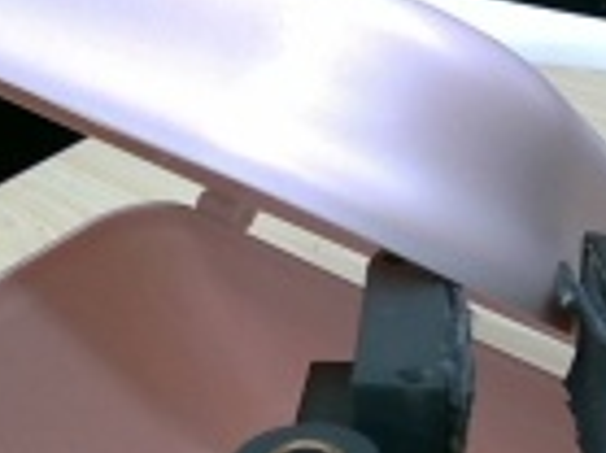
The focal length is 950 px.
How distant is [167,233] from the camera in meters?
0.328

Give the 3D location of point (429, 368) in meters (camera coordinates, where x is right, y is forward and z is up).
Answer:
(0.010, 0.074, -0.011)

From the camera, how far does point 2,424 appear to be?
1.047 feet

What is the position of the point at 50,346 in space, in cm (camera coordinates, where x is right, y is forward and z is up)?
(-8.1, 32.2, -3.9)

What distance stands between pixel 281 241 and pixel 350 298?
0.763ft

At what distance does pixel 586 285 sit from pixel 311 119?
0.110 feet

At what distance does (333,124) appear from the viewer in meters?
0.087

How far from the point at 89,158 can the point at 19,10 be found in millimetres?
535

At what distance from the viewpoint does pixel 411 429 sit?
7.1 cm

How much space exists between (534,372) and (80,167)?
0.439 m

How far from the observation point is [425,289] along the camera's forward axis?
0.089m

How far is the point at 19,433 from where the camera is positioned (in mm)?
325

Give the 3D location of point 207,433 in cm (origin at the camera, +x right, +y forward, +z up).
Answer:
(-3.7, 38.1, -8.2)

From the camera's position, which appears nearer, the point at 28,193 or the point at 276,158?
the point at 276,158

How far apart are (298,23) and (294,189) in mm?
15

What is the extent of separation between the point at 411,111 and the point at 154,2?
2.8 cm

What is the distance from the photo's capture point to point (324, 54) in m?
0.087

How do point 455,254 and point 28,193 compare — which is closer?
point 455,254

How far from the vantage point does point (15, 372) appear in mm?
316

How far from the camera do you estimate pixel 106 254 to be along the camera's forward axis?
324mm
